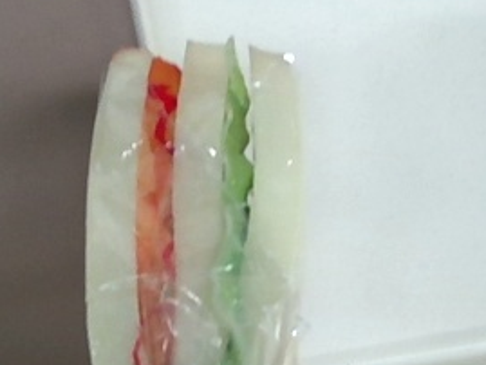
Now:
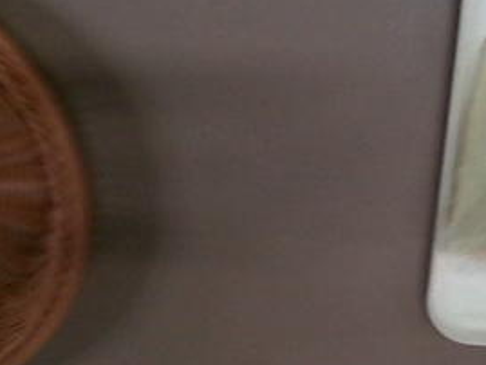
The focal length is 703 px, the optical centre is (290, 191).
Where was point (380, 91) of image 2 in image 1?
[44, 94]
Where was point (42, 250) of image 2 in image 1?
out of view
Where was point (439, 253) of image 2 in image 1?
hidden
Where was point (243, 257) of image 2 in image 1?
out of view
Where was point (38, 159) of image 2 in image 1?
out of view
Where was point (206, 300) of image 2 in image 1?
out of view
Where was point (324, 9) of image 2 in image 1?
out of view
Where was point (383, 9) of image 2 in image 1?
out of view
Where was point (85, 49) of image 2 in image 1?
out of view
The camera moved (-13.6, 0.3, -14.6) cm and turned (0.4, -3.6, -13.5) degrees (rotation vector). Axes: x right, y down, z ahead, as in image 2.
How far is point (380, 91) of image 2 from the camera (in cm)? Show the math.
Match in image 1: (44, 94)
Lens distortion: small
With the camera's turn undone = (44, 94) rotated by (-0.4, 3.6, 13.5) degrees = (120, 52)
Shift in x = 120 - 380 = -260 px
Pixels from centre = 120 - 290 = -170 px
Depth = (focal length * move right - pixels from centre * move ahead) / shift = (703 * (-13.6) - (-170) * (-14.6)) / (-260) = (-9560.8 - 2482) / (-260) = -12042.8 / (-260) = 46.3 cm
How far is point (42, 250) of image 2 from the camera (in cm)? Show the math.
Match in image 1: out of view, so can't triangulate
Depth by eye ≈ 48.5 cm
